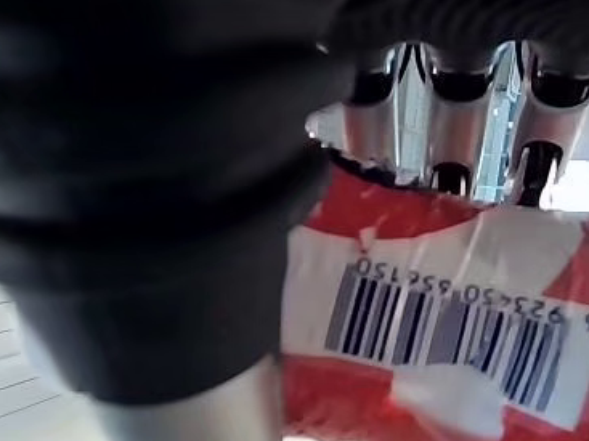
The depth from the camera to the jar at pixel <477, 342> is 3 in.
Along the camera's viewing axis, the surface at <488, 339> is 3 in out.
